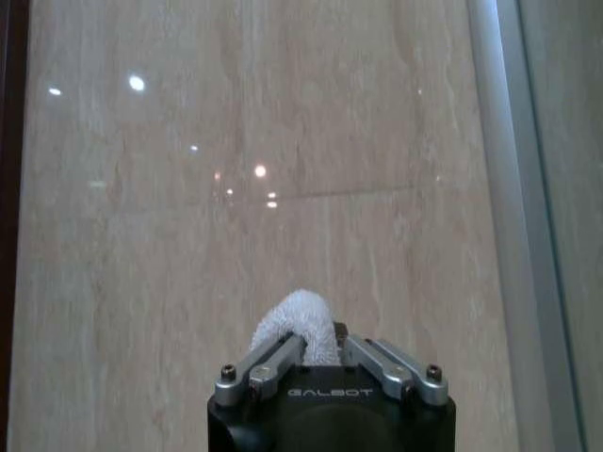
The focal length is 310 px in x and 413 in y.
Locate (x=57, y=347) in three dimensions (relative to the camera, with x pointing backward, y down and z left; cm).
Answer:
(-31.5, 9.0, 25.4)

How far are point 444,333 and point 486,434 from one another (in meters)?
0.080

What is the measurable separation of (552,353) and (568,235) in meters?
0.079

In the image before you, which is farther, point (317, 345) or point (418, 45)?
point (418, 45)

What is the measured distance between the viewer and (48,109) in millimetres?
350

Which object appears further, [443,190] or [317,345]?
[443,190]

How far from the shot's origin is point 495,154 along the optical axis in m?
0.319

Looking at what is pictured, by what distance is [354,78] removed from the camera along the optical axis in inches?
13.61

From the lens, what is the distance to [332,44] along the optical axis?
0.352 m

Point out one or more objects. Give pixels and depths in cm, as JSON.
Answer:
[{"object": "towel", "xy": [300, 320], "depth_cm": 16.7}]

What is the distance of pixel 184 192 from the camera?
0.334 meters

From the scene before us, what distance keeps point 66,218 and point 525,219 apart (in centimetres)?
47.1

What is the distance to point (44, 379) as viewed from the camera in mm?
312

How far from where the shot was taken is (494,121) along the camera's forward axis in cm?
32.2

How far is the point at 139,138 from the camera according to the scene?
0.343 meters

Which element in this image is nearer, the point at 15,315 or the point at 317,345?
the point at 317,345

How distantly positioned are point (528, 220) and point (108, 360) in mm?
425

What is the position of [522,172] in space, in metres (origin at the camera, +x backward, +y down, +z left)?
(-0.296, -0.042, -0.212)
